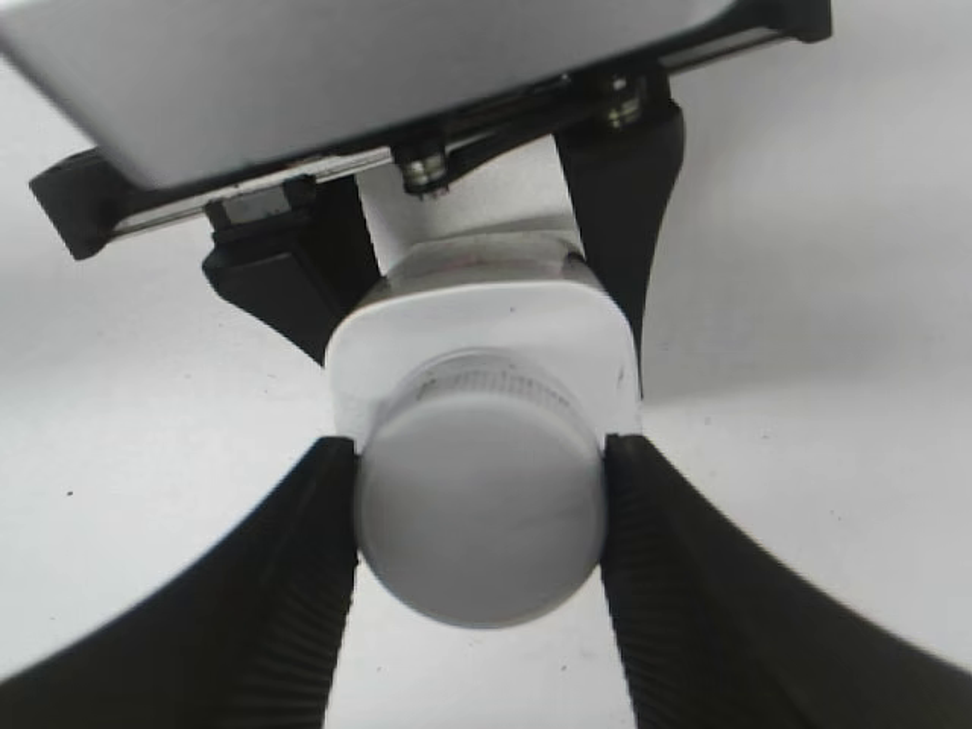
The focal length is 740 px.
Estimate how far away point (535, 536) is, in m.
0.11
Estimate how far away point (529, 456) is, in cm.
10.5
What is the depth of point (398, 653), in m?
0.25
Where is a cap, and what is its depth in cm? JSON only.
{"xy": [479, 509], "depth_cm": 10.7}
